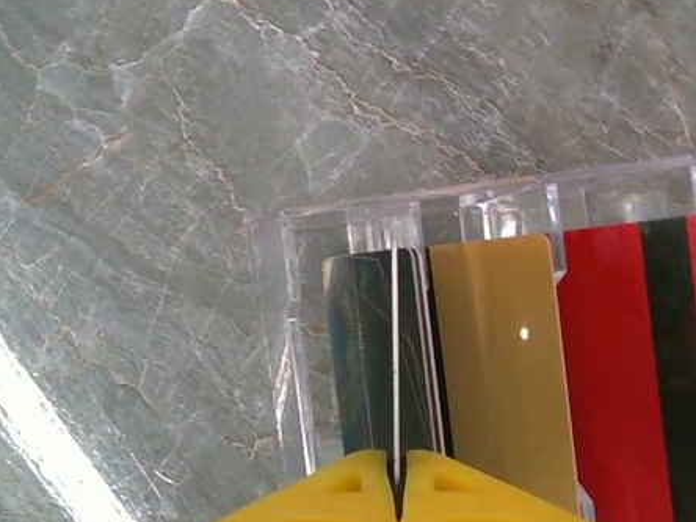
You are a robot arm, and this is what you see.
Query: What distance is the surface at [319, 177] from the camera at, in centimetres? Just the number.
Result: 20.2
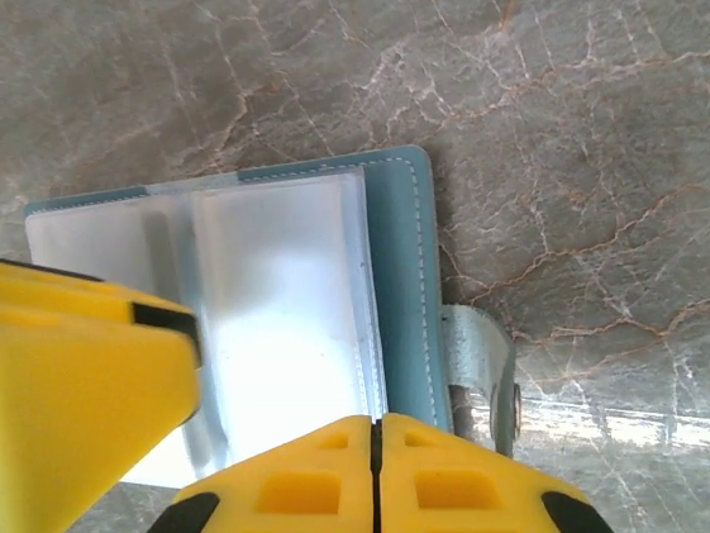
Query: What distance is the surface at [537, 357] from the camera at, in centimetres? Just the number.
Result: 12.4
